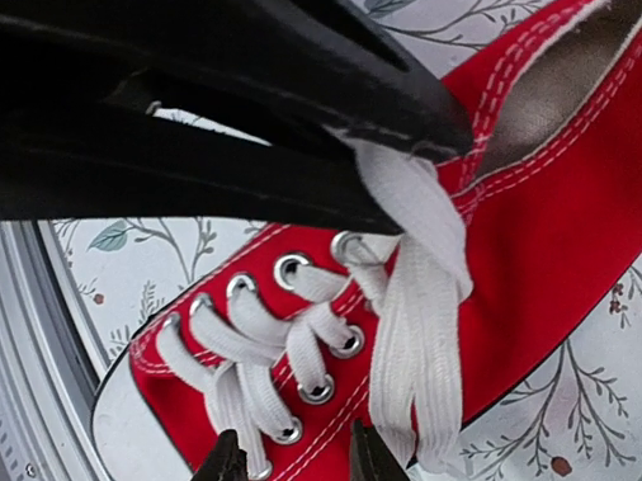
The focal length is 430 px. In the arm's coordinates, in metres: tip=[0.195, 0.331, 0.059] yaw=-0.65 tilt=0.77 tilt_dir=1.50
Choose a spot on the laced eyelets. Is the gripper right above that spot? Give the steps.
Laced eyelets: pixel (316, 394)
Spot straight below the gripper: (330, 424)
Gap right in the image ~ -0.002 m
Gap up in the image ~ 0.010 m
Image right, in the arm's axes = (cos(yaw), sin(yaw)) = (cos(-0.65), sin(-0.65)) = (0.796, -0.605)
Image up, in the arm's axes = (-sin(yaw), cos(yaw)) = (0.605, 0.796)
Move = gap right * image right + gap up * image up = -0.002 * (0.796, -0.605) + 0.010 * (0.605, 0.796) = (0.004, 0.009) m
Target = tip + move = (0.195, 0.331) + (0.004, 0.009) = (0.199, 0.340) m
Distance to move = sqrt(0.004**2 + 0.009**2) = 0.010 m
Lined up (within 0.02 m)? 0.010 < 0.02, so yes
